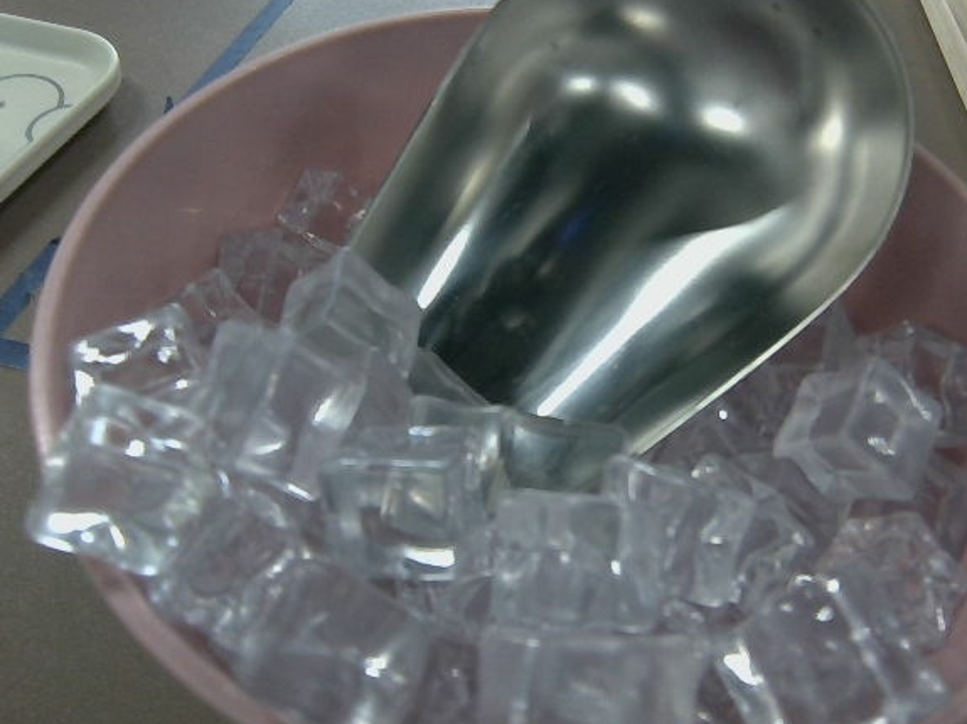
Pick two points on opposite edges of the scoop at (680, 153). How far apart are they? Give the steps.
Actual size: about 9.3 cm
Endpoints: (485, 23), (858, 271)
Size in the image = sqrt((858 - 485)^2 + (271 - 23)^2) = 448 px
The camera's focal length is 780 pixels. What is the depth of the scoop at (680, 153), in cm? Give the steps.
Depth = focal length * actual size / size in the image = 780 * 9.3 / 448 = 16.2 cm
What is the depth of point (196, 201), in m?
0.191
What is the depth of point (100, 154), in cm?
31.3
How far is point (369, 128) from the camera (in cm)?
22.6
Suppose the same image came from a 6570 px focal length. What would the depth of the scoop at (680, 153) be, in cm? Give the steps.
Depth = focal length * actual size / size in the image = 6570 * 9.3 / 448 = 136.4 cm
